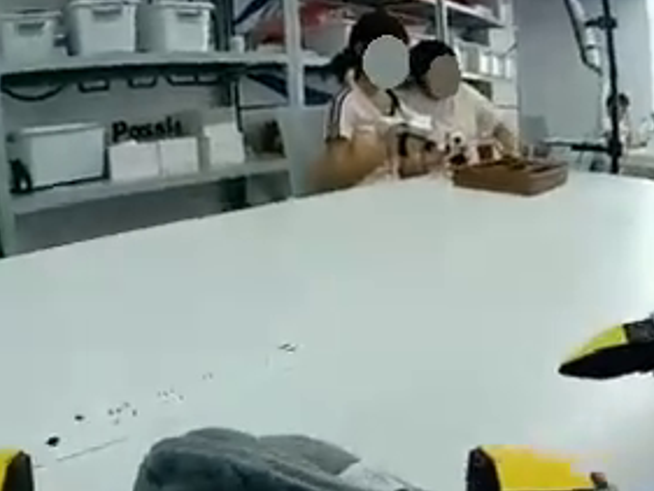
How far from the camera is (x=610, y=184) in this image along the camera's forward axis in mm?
1406

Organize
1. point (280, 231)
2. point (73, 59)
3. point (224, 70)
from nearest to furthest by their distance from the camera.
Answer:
1. point (280, 231)
2. point (73, 59)
3. point (224, 70)

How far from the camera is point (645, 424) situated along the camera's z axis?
0.304m

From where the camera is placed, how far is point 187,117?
2.705m

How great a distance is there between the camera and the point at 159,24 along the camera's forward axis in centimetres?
193.9

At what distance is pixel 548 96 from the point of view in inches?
214.98

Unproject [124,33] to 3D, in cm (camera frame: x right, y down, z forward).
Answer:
(-82.0, -89.5, 179.9)

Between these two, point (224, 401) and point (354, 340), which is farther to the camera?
point (354, 340)

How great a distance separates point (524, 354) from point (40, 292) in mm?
603

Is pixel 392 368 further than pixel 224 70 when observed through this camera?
No

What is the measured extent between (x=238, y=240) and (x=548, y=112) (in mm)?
5732

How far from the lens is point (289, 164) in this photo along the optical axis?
1.746m

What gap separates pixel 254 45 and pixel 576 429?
2.953 meters

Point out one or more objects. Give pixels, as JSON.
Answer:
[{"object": "metal shelves", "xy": [154, 66]}]

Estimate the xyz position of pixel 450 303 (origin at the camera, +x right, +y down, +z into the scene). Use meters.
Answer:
(0.144, 0.066, 0.557)

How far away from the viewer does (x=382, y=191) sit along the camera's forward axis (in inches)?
51.19

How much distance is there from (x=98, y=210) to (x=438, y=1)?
286.3cm

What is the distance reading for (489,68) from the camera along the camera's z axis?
160.88 inches
